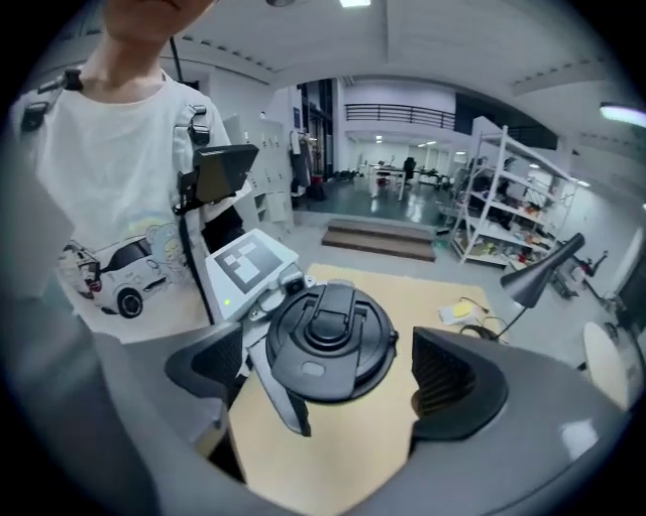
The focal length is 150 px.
Pixel 355,161 is farther from the camera than pixel 365,239 by 3.21m.
The range from the camera to pixel 428,308 is 0.57m.
In camera coordinates, pixel 263,151 has a depth of 1.55m.
In the real scene, pixel 355,161 and pixel 307,243 are separated by 4.93m, point to point.
In camera coordinates, pixel 324,226 has a depth of 2.83m.
From the look of it, pixel 307,243 is 2.36m from the camera.
